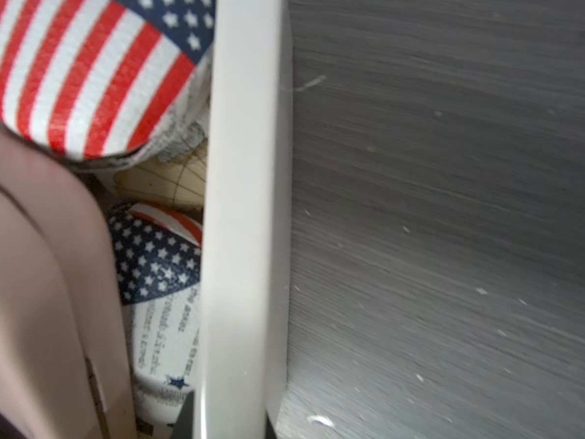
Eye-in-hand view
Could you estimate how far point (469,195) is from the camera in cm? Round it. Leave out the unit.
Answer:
22
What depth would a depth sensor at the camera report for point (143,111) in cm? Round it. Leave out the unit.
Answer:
6
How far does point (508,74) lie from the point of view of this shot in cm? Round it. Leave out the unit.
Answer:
22
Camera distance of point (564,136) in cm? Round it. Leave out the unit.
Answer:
22
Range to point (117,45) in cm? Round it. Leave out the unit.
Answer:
6
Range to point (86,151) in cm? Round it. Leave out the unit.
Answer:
6
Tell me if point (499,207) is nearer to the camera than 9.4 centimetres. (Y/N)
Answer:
N
